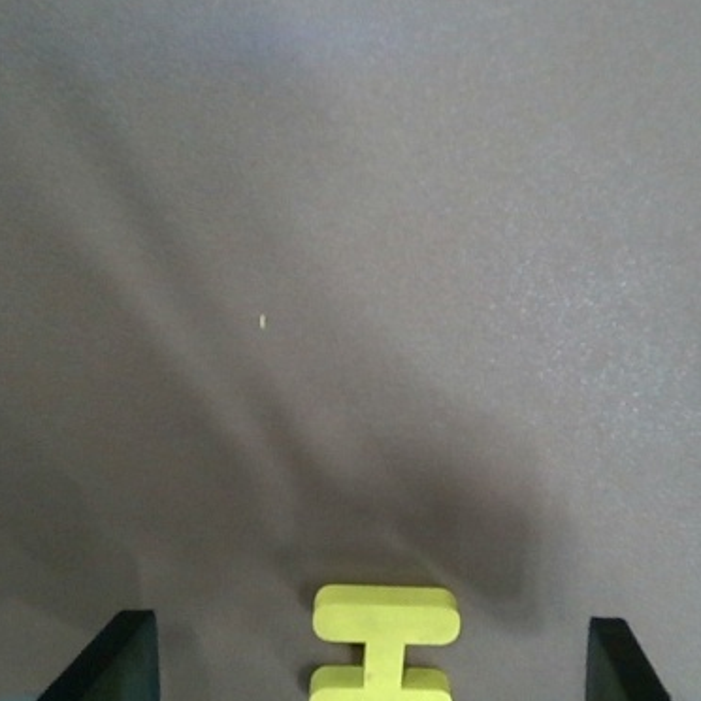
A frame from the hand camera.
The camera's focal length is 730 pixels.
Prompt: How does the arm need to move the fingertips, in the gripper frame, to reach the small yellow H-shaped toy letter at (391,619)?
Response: 0.4 centimeters to the right, 1.2 centimeters up, 0.9 centimeters back

